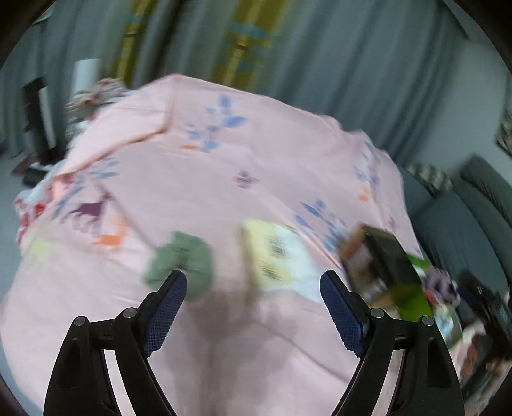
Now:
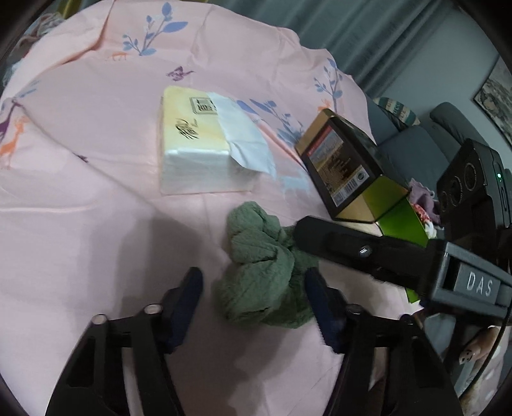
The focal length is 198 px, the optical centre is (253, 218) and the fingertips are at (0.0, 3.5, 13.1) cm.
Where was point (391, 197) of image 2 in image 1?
[404, 294]
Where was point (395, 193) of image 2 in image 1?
[409, 290]
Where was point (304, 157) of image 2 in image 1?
[345, 262]
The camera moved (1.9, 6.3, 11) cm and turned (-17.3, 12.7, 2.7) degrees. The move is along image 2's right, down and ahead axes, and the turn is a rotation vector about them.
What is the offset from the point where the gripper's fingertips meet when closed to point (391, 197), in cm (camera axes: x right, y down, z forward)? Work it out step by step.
Match in image 1: (404, 294)
Lens distortion: too large to triangulate
Depth by eye ≈ 23.3 cm
Right of the camera ≈ 19.8 cm
Down from the camera ≈ -3.0 cm
From the fingertips = (right, down, depth) − fingertips = (19.8, -3.0, 23.3) − (0.0, 3.5, 13.1) = (19.8, -6.5, 10.2) cm
Is that point where the fingertips would close? no
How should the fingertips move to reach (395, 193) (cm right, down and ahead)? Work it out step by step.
Match in image 1: (409, 290)
Lens distortion: too large to triangulate
Depth by eye ≈ 22.5 cm
Right of the camera ≈ 20.0 cm
Down from the camera ≈ -3.6 cm
From the fingertips = (right, down, depth) − fingertips = (20.0, -3.6, 22.5) − (0.0, 3.5, 13.1) = (20.0, -7.1, 9.4) cm
Is that point where the fingertips would close? no
